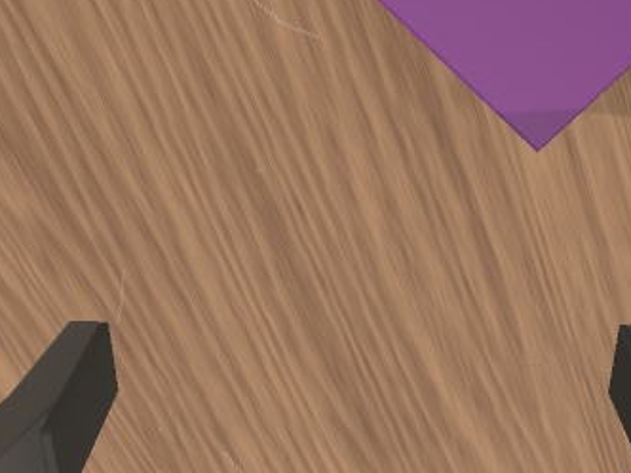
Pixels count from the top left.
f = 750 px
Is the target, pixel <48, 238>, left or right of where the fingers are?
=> left
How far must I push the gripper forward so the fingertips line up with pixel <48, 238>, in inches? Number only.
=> 5.2
